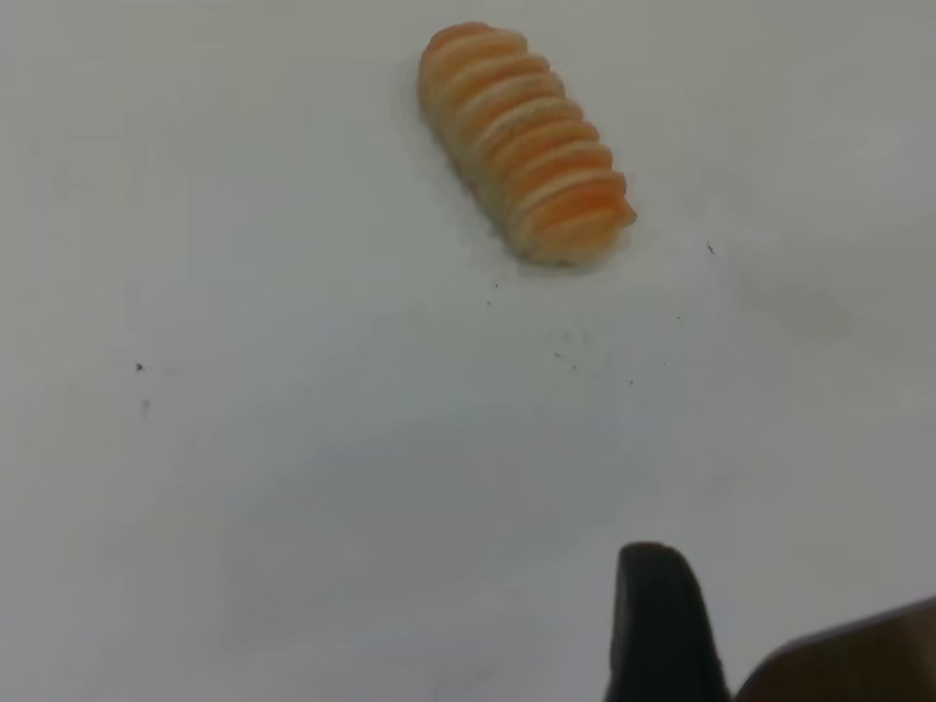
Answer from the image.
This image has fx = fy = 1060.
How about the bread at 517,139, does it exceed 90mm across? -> No
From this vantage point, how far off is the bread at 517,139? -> Roughly 19.3in
